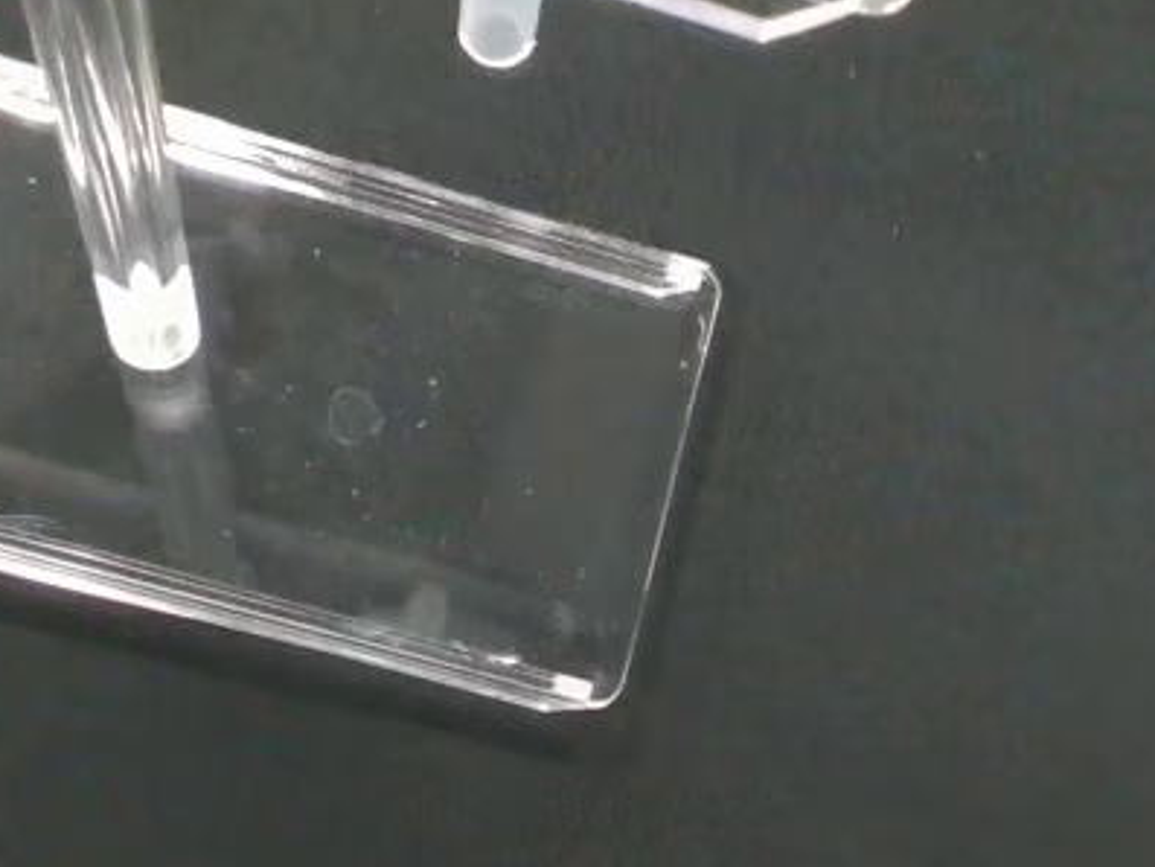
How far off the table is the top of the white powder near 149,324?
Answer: It reaches 31 mm.
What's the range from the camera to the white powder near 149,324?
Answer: Roughly 315 mm.
